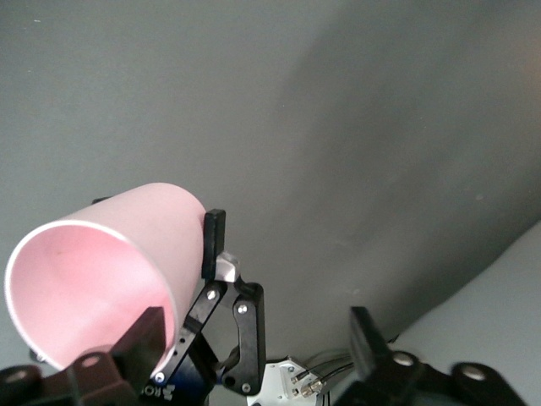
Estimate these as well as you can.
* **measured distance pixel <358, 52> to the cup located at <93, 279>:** 477mm
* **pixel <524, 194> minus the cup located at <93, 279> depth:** 490mm
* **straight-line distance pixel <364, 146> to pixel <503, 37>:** 263mm
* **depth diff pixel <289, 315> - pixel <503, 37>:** 234mm
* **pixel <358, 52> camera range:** 491mm
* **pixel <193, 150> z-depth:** 533mm
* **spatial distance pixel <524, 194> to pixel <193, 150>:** 654mm
